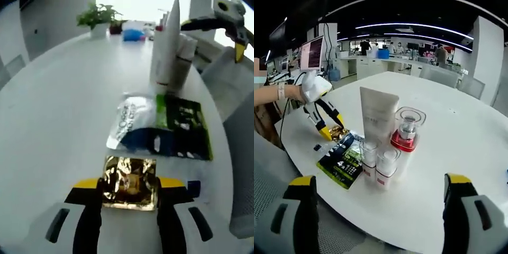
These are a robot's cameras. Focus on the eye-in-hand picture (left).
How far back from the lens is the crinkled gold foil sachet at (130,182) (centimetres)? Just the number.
11.9
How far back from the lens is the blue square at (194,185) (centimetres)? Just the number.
11.2
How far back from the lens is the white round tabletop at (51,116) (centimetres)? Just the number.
18.0
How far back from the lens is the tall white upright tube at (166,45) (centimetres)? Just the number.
11.9
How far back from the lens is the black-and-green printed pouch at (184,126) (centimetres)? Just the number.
16.2
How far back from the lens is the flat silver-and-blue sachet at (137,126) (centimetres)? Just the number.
16.2
